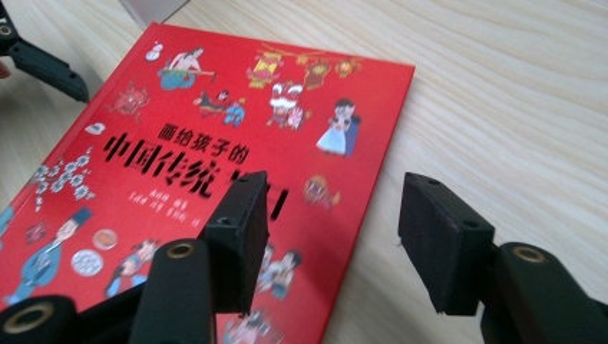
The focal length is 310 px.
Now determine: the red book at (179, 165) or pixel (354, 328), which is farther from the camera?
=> the red book at (179, 165)
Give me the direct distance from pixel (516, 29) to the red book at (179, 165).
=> 19.2 centimeters
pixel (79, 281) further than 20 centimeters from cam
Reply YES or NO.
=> NO
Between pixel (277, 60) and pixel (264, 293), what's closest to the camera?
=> pixel (264, 293)
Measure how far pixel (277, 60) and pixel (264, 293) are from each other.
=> 12.0 centimeters
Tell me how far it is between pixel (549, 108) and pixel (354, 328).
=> 13.5 centimeters
